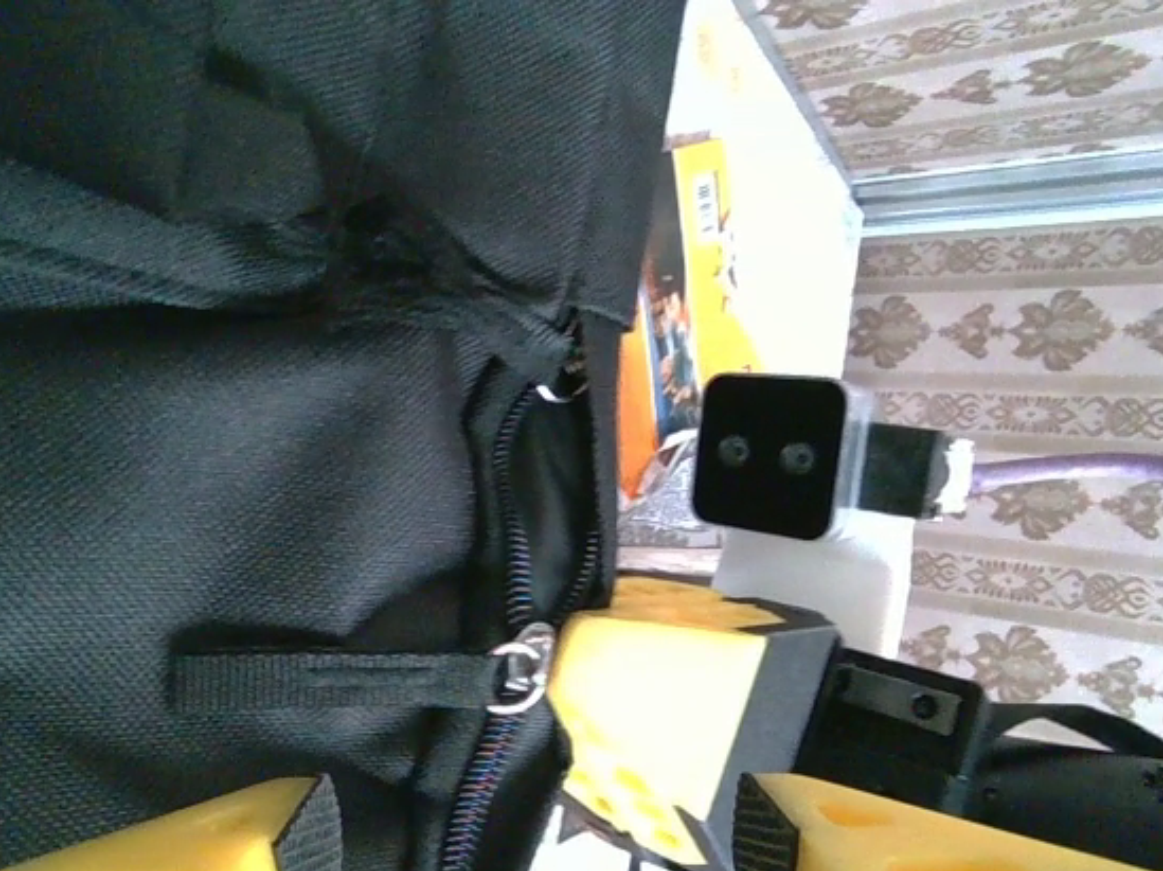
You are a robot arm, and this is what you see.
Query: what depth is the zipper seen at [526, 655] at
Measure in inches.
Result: Around 5.4 in.
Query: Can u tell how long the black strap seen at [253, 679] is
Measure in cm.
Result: Around 5.0 cm.
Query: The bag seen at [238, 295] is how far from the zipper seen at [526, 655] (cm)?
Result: Around 7.2 cm.
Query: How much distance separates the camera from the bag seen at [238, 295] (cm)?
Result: Around 11.9 cm.
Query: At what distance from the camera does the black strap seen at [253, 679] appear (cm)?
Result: Around 12.2 cm.
